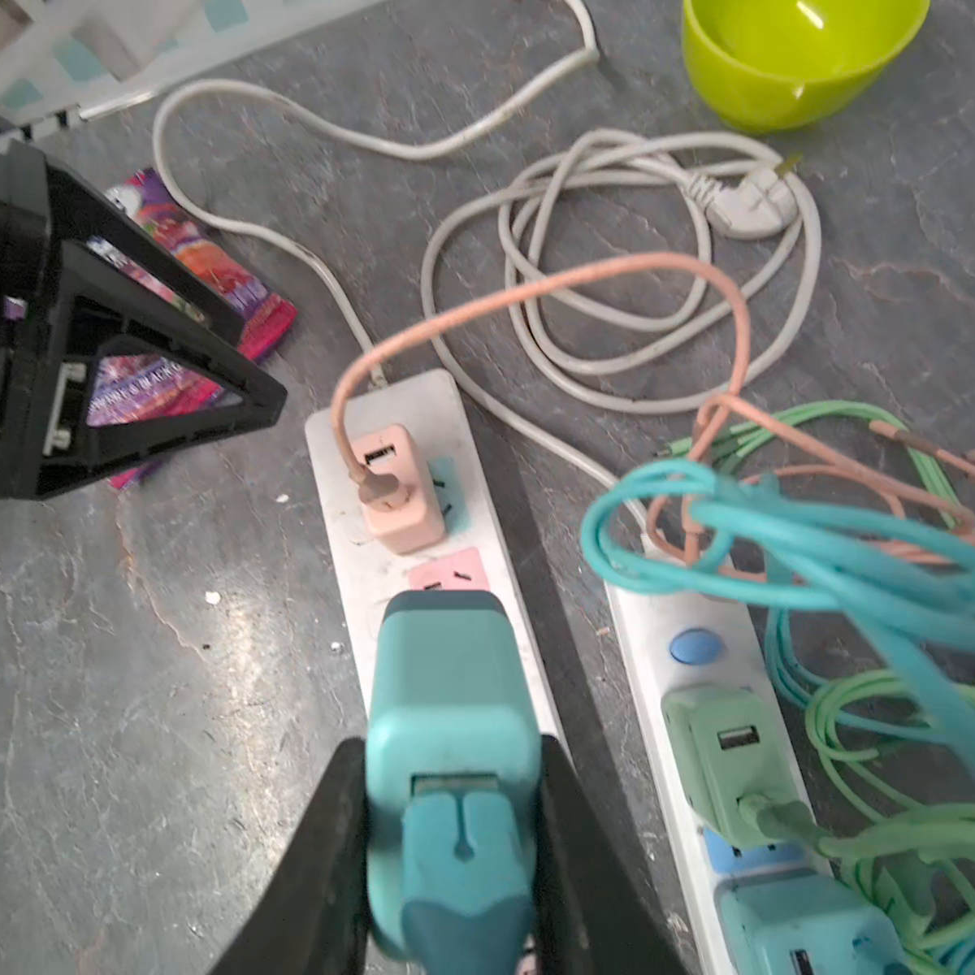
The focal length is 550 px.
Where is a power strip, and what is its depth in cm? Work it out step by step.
Location: (467, 560)
Opposite edges: (342, 601), (506, 551)
Span in the image = sqrt((506 - 342)^2 + (601 - 551)^2) = 171 px
Physical span ≈ 7.8 cm
Depth = focal length * physical span / span in the image = 550 * 7.8 / 171 = 25.1 cm
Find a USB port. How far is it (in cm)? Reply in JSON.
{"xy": [743, 736], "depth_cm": 17.8}
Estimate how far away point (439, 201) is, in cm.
33.5
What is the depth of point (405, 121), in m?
0.351
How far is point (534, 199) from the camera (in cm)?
31.9
